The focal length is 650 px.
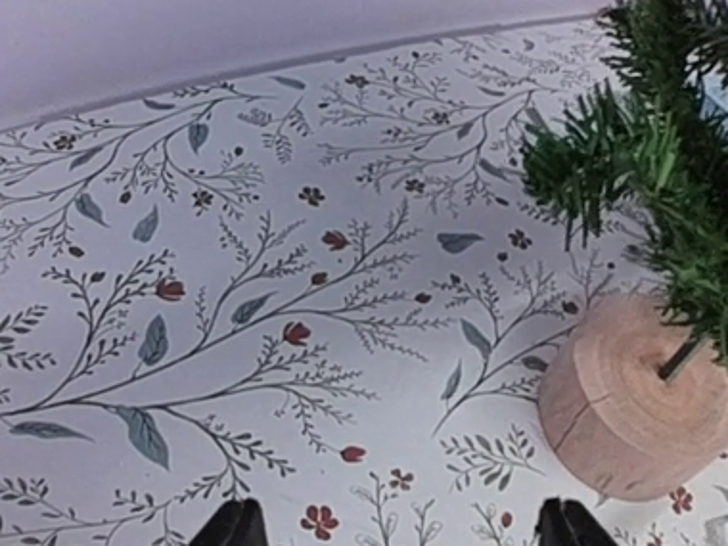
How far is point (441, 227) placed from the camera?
1.400 ft

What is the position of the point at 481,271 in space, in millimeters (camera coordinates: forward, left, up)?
(408, -74, 1)

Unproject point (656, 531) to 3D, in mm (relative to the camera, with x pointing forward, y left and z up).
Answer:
(307, -152, -142)

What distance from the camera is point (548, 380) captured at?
34.2cm

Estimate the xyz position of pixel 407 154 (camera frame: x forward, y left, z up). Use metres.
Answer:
(0.469, -0.031, 0.086)

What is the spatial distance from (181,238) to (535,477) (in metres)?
0.24

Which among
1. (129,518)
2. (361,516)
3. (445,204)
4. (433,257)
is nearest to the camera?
(129,518)

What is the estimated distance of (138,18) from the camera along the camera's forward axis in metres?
0.44

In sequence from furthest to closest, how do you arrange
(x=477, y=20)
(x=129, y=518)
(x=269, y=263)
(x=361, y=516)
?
(x=477, y=20) → (x=269, y=263) → (x=361, y=516) → (x=129, y=518)

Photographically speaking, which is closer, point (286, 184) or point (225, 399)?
point (225, 399)

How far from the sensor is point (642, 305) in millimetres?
346

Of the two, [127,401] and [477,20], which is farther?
[477,20]

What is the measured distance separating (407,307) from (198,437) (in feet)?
0.47

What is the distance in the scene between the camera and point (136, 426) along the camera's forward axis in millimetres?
299

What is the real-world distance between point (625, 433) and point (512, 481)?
6.3 centimetres

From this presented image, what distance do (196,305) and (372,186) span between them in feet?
0.50

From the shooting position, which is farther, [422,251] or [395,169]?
[395,169]

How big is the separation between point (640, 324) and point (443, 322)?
0.11 m

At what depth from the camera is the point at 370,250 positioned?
15.84 inches

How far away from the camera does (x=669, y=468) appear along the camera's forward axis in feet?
0.94

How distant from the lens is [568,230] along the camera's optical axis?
1.460 ft

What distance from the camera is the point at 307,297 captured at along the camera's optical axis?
0.37m

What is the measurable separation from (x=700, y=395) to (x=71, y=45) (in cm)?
46.2
